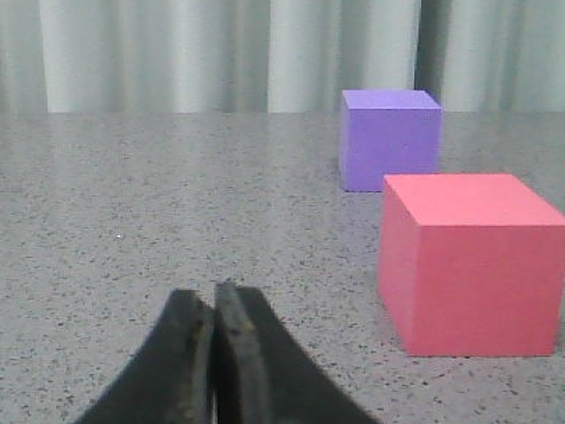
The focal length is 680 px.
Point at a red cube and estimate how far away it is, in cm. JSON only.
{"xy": [476, 247], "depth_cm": 27.4}
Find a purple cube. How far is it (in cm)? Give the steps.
Pixel: (388, 126)
Edges: (341, 140), (438, 140)
Size in the image = 438 - 341 = 97 px
Real size ≈ 6.4 cm
Depth = focal length * real size / size in the image = 680 * 6.4 / 97 = 44.9 cm
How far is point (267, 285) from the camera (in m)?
0.35
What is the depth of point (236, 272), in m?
0.36
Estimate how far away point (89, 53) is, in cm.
71.3
